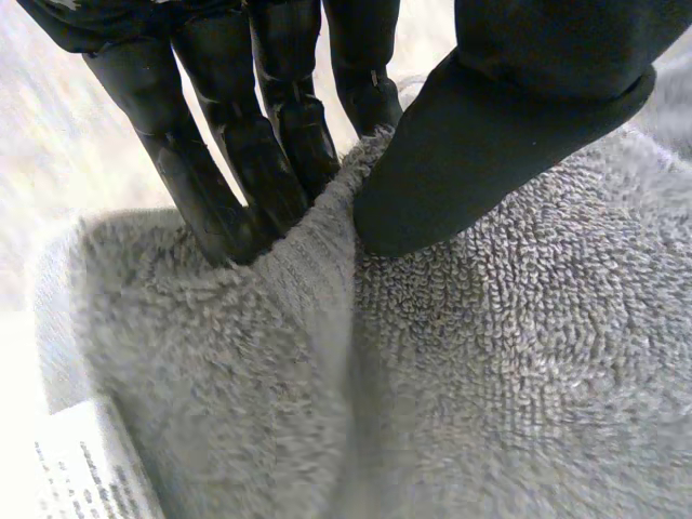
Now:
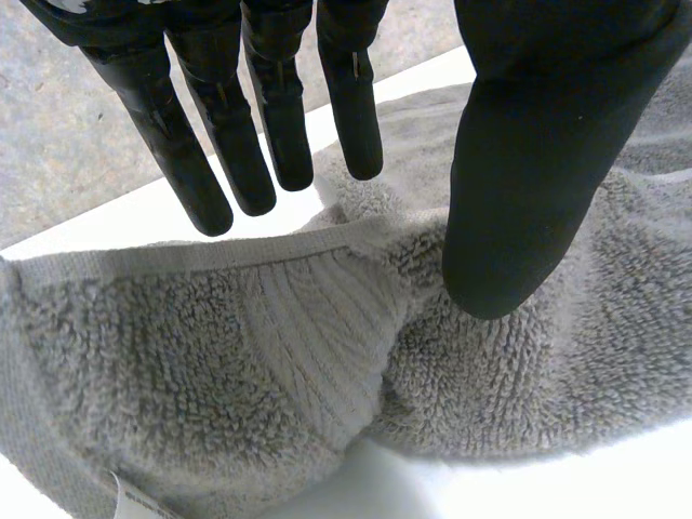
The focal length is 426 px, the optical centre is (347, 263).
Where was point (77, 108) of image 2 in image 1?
[118, 192]
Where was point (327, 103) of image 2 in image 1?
hidden
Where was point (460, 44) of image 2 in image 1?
hidden
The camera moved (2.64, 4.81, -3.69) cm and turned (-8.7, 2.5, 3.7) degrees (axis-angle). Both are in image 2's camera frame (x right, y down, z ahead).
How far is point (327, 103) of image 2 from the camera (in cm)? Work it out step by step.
In image 1: hidden, so can't triangulate
Depth ≈ 67.1 cm
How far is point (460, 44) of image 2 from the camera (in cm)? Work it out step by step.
In image 1: hidden, so can't triangulate
Depth ≈ 76.0 cm
